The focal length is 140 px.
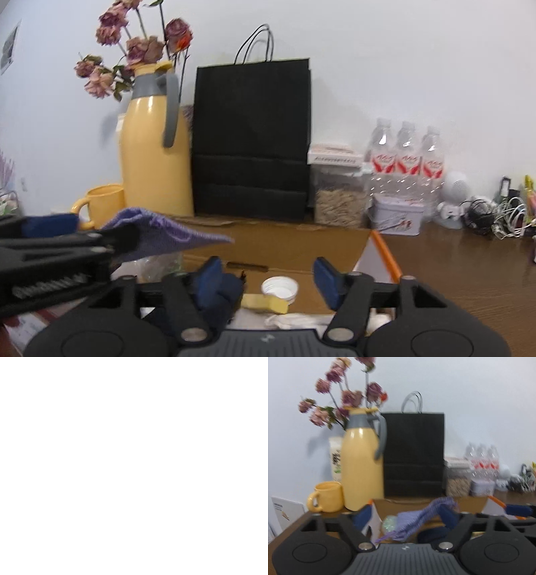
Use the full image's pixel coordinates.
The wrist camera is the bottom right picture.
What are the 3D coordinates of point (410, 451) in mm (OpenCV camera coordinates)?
(32, -55, 512)

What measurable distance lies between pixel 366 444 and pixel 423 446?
0.728 feet

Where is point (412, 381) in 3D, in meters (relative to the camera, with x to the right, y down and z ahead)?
(0.044, -0.405, 0.564)

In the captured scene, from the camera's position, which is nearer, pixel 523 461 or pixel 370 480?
pixel 370 480

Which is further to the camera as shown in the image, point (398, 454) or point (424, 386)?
point (424, 386)

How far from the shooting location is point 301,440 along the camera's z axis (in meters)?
0.64

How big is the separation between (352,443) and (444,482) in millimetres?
379

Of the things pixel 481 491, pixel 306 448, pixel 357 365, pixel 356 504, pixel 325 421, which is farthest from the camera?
pixel 306 448

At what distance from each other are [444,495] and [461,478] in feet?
0.32

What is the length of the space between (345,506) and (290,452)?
0.61m

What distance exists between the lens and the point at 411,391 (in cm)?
57.4

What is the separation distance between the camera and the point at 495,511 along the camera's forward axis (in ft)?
0.93

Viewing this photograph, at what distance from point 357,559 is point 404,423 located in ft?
1.64

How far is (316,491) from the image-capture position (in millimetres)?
352

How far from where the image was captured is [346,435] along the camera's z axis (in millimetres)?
380

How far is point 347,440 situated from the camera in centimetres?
37.5

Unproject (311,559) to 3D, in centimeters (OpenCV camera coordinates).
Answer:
(-4.1, 4.1, 4.0)

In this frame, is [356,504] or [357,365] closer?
[356,504]

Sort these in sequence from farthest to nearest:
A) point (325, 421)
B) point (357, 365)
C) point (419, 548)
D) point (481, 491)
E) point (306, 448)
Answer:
point (306, 448), point (357, 365), point (481, 491), point (325, 421), point (419, 548)

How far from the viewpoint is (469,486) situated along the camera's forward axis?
0.50 m

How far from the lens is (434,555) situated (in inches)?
2.01

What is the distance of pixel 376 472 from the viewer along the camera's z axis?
0.40 meters

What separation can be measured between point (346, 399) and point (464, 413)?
518mm
